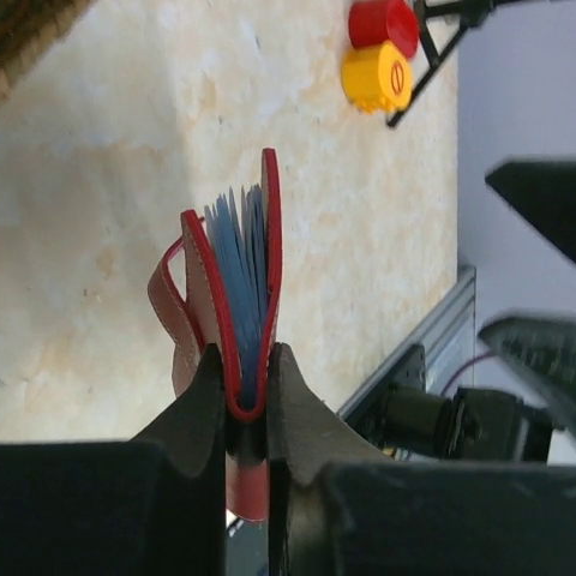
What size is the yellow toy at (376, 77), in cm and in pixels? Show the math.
Actual span ≈ 4.7 cm
Opposite edges: (369, 49), (385, 110)
Span in pixels = √((385 − 369)² + (110 − 49)²) = 63 px
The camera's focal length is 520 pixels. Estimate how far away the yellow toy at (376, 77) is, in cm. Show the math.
Distance from the camera = focal length × actual span / span in pixels = 520 × 4.7 / 63 = 38.8 cm
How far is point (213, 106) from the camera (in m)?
0.29
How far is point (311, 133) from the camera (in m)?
0.38
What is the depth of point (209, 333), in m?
0.14
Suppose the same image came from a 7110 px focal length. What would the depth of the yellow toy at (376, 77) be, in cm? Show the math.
Distance from the camera = focal length × actual span / span in pixels = 7110 × 4.7 / 63 = 530.4 cm
